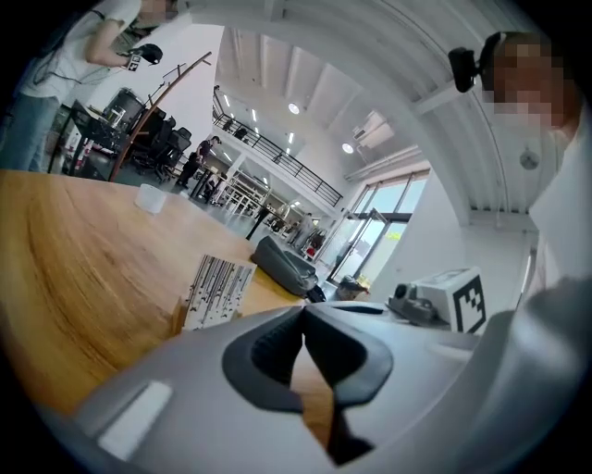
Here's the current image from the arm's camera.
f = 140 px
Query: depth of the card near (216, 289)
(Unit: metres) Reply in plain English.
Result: Around 0.18 m.
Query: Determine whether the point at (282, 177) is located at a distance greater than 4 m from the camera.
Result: Yes
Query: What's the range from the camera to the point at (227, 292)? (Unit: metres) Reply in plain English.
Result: 0.20 m from the camera.
